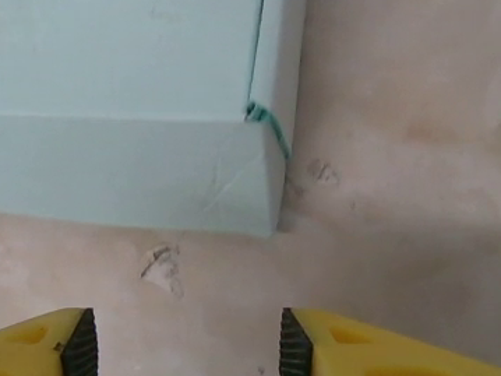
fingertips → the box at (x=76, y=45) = 9 centimeters
